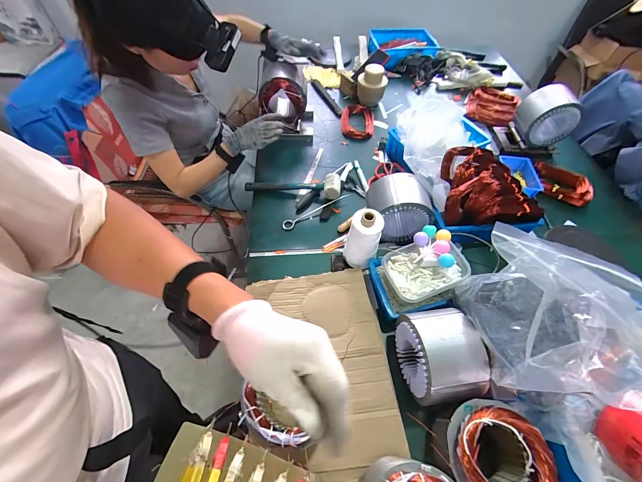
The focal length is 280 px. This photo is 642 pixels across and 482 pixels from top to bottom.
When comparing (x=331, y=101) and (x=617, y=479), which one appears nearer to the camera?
(x=617, y=479)

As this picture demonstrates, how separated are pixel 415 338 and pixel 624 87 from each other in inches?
51.19

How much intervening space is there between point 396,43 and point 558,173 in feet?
2.97

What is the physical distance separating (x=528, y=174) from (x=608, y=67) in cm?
147.2

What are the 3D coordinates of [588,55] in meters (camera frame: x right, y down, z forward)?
(1.611, -1.117, 1.680)

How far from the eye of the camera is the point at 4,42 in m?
1.66

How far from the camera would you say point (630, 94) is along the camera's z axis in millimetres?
1010

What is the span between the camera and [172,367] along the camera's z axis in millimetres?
1248

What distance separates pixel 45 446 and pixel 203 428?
149 mm

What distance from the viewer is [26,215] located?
0.24 meters

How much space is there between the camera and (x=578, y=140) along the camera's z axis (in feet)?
3.58

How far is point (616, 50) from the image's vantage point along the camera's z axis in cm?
160.4

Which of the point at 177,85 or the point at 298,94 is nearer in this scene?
the point at 177,85

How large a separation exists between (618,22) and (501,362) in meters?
2.30

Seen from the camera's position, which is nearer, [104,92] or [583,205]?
[104,92]

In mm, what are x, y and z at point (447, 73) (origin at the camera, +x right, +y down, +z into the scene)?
(570, -754, 1252)

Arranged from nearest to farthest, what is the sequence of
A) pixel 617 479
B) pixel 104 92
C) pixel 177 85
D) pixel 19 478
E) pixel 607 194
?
pixel 19 478, pixel 617 479, pixel 104 92, pixel 177 85, pixel 607 194

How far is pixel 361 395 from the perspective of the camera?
55.6 cm

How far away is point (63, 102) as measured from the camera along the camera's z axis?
895 millimetres

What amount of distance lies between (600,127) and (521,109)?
374 mm

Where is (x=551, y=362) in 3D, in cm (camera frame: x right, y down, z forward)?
(35.8, 18.8, 43.2)

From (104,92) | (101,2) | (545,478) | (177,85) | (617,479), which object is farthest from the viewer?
(177,85)

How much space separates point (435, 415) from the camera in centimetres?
50.3
